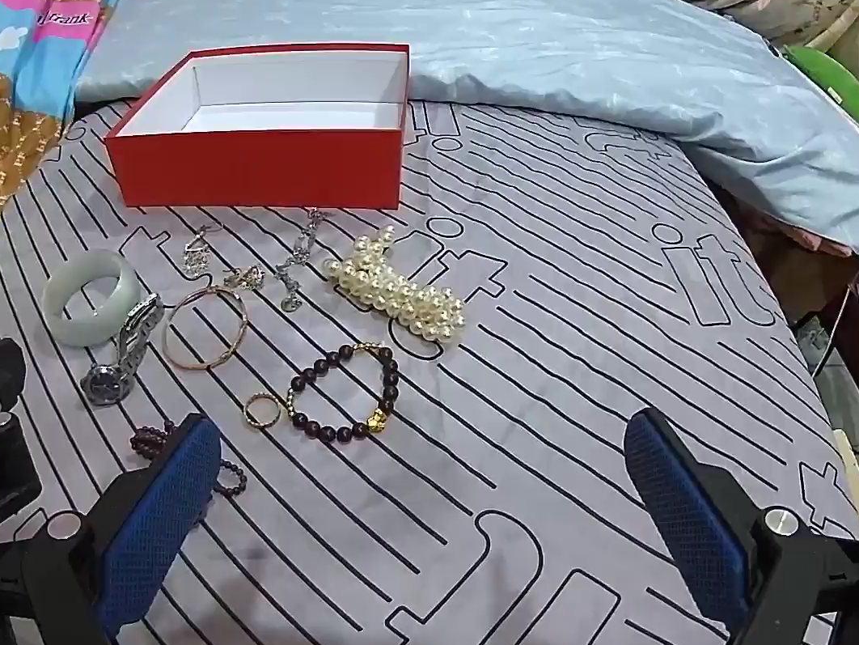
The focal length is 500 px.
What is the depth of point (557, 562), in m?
0.20
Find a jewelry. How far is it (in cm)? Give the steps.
Pixel: (431, 314)
Edge pixels: (354, 246), (445, 342)
Size in the image = sqrt((445 - 354)**2 + (342 - 246)**2) = 132 px
True size ~ 7.9 cm
Depth = focal length * true size / size in the image = 500 * 7.9 / 132 = 29.9 cm
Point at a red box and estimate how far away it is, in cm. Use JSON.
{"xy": [332, 153], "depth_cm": 32.8}
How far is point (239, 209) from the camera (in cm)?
35.8
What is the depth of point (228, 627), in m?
0.17
